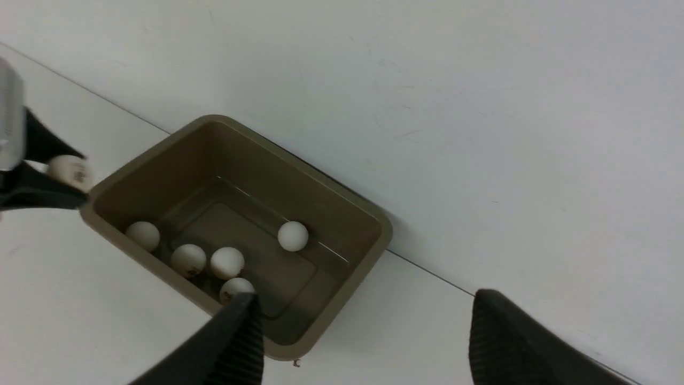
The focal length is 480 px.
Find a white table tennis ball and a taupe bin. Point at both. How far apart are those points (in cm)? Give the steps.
White table tennis ball: pixel (293, 234), depth ≈ 63.8 cm
Taupe bin: pixel (215, 185), depth ≈ 71.0 cm
Gap in the image plane ≈ 14.0 cm
Depth gap = 71.0 − 63.8 = 7.2 cm
Distance = √(gap in the image plane² + depth gap²) = √(14.0² + 7.2²) = 15.7 cm
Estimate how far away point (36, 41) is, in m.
0.767
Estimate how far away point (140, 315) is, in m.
0.566
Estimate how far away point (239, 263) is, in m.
0.602
